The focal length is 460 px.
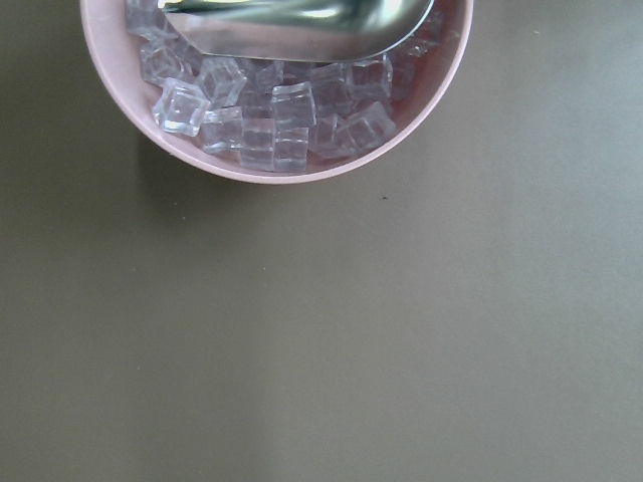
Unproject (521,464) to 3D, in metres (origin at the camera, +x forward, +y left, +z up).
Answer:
(0.327, -0.141, -0.159)

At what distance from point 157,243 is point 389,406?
199 millimetres

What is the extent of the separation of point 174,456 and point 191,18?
0.280 meters

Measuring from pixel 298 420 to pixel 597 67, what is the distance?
332mm

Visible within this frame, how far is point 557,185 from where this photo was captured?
333 millimetres

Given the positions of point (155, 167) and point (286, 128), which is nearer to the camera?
point (286, 128)

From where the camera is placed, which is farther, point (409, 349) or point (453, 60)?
point (409, 349)

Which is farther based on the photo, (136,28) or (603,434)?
(603,434)

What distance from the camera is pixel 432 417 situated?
1.071ft

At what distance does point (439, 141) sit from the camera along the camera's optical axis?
1.091 feet

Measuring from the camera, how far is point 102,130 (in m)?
0.326

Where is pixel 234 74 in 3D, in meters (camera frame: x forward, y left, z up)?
(0.268, 0.051, 0.095)

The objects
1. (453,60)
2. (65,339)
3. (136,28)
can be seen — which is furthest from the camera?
(65,339)

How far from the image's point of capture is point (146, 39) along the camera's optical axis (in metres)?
0.263

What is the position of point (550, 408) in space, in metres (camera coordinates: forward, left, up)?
(0.329, -0.161, -0.120)

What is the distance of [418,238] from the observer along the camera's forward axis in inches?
12.99

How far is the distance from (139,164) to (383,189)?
0.567 feet

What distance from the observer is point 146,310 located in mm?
324

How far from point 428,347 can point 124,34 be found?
27.4 centimetres

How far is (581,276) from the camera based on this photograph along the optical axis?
1.089 ft

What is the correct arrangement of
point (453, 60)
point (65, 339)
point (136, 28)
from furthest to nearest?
point (65, 339)
point (136, 28)
point (453, 60)

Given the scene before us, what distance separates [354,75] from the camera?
265 millimetres

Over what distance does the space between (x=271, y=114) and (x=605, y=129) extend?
243mm
